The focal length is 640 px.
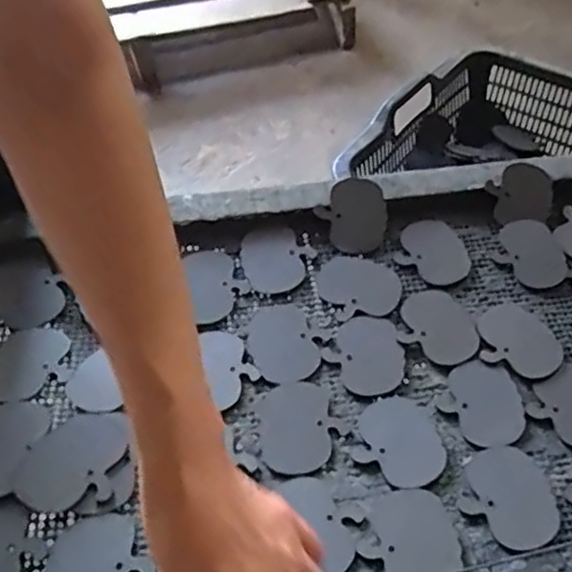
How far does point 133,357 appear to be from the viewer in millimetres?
308

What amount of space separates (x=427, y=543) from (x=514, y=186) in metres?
0.37

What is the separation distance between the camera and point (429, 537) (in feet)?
1.47

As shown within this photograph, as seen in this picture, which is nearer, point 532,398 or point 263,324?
point 532,398

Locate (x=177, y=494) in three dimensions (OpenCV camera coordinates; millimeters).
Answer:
(-50, 98, 311)

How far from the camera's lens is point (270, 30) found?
1.27 m

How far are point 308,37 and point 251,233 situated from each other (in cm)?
77.2

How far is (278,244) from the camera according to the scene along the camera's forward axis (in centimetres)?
63.3

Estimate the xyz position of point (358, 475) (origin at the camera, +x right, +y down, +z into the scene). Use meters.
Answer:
(0.057, 0.145, 0.490)

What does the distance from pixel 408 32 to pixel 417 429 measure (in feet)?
3.40

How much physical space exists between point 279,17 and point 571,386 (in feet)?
3.25

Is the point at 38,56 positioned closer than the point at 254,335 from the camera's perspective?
Yes

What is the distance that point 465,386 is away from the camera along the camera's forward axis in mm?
528

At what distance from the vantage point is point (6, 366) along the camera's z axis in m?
0.56

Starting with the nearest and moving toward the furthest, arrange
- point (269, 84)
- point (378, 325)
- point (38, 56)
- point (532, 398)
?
point (38, 56) < point (532, 398) < point (378, 325) < point (269, 84)

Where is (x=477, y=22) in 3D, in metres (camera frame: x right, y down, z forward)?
(0.404, -0.554, 1.322)

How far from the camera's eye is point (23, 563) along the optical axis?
17.92 inches

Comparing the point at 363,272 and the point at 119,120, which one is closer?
the point at 119,120

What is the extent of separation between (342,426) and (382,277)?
0.16 m

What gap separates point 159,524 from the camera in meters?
0.31

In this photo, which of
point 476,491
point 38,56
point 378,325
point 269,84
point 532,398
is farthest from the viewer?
point 269,84

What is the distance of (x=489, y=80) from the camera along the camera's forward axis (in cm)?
97.4

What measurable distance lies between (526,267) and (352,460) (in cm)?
25.5
